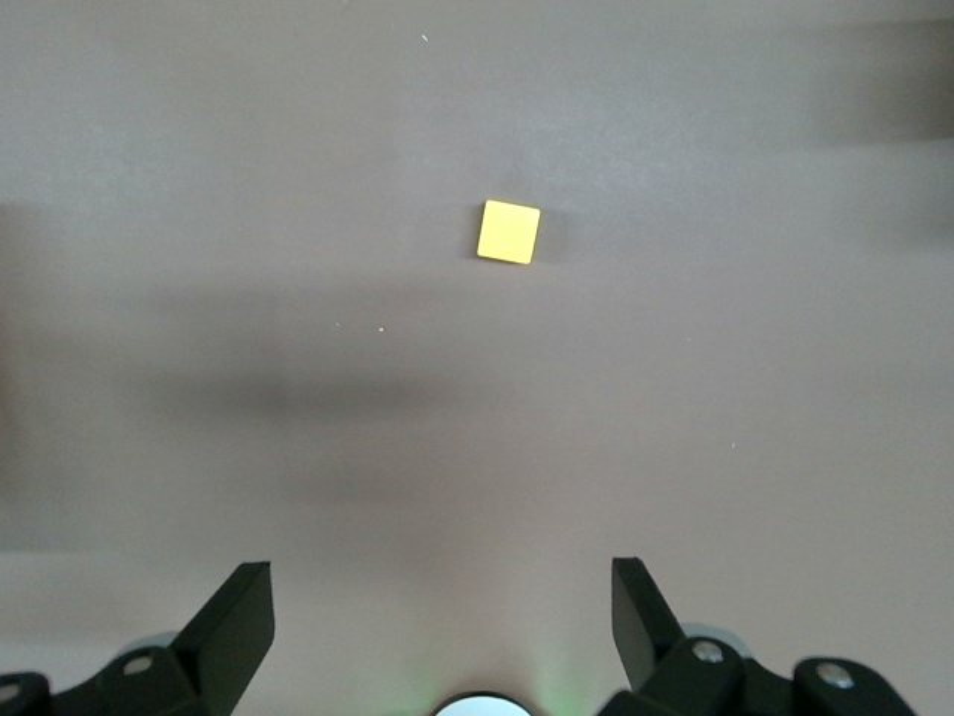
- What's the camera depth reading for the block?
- About 525 mm.
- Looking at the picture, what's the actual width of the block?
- About 49 mm.
